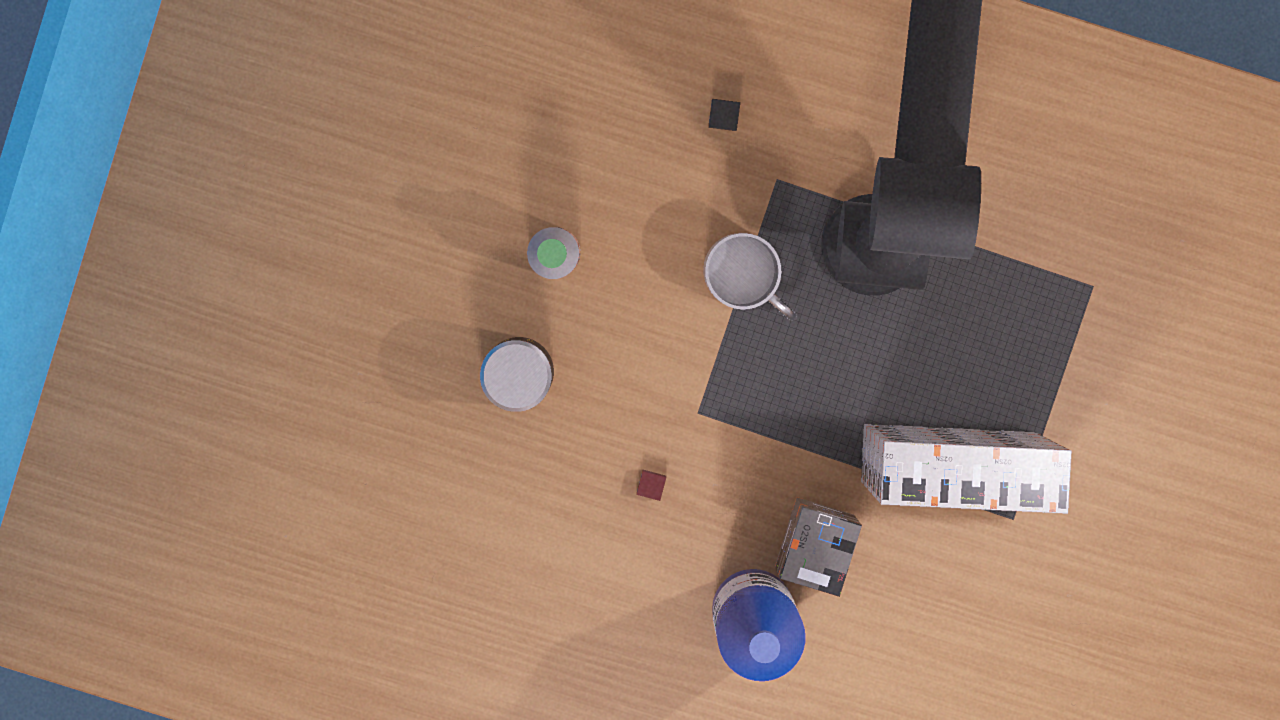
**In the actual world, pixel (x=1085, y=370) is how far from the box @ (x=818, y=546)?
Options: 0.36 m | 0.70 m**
0.36 m

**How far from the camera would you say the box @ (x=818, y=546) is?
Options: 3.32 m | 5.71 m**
3.32 m

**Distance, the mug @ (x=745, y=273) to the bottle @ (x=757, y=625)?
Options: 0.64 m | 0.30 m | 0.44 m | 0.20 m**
0.44 m

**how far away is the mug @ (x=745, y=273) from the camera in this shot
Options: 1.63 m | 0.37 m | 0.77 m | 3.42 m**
3.42 m

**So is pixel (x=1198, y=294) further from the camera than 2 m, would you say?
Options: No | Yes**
Yes

